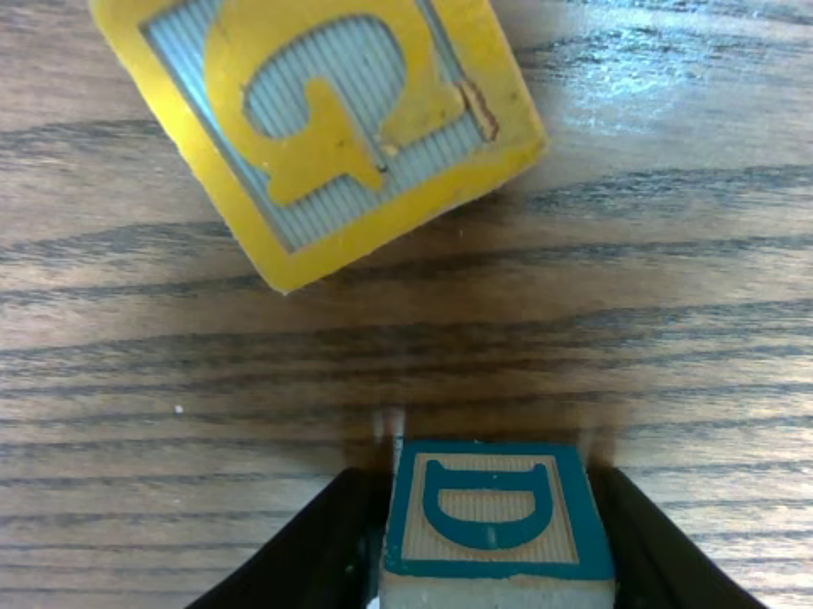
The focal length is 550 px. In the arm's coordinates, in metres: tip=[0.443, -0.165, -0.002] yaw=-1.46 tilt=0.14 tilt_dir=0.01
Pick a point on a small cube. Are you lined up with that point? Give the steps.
Small cube: pixel (498, 518)
Where the gripper would land: (464, 491)
Error right in the picture ≈ 0.005 m
Error up in the picture ≈ 0.009 m (measured parallel to the ground, though from here the point appears below the landing spot)
Picture right, in the arm's axes = (cos(yaw), sin(yaw)) = (cos(-1.46), sin(-1.46)) = (0.111, -0.994)
Picture up, in the arm's axes = (-sin(yaw), cos(yaw)) = (0.994, 0.111)
Move = error right * picture right + error up * picture up = 0.005 * (0.111, -0.994) + 0.009 * (0.994, 0.111) = (0.010, -0.004) m
Goal = tip + move = (0.443, -0.165) + (0.010, -0.004) = (0.453, -0.169) m
Length of the move = sqrt(0.010^2 + (-0.004)^2) = 0.011 m
Lined up (within 0.02 m)? 0.011 < 0.02, so yes
